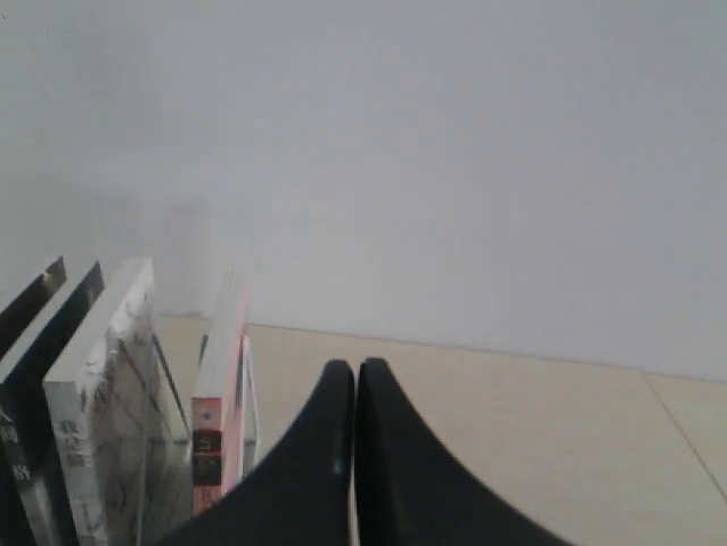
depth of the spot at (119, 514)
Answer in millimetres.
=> 385 millimeters
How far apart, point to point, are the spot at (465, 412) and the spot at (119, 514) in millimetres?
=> 373 millimeters
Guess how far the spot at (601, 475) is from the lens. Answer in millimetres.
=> 570 millimeters
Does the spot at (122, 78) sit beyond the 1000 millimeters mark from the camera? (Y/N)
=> N
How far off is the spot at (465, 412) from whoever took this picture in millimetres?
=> 635 millimeters
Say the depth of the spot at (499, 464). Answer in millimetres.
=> 570 millimeters
